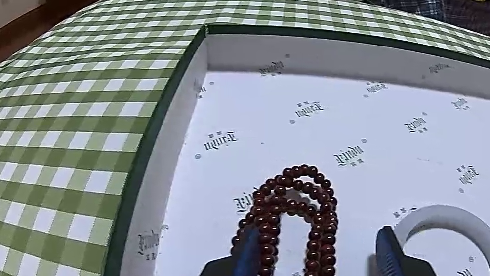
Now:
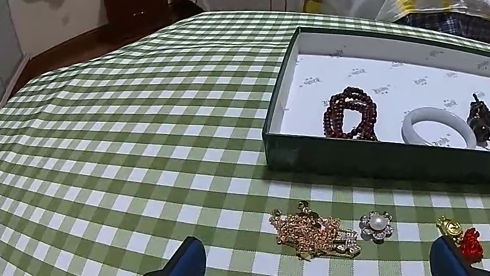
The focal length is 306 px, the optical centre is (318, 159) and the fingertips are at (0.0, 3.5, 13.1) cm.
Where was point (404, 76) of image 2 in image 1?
[389, 114]
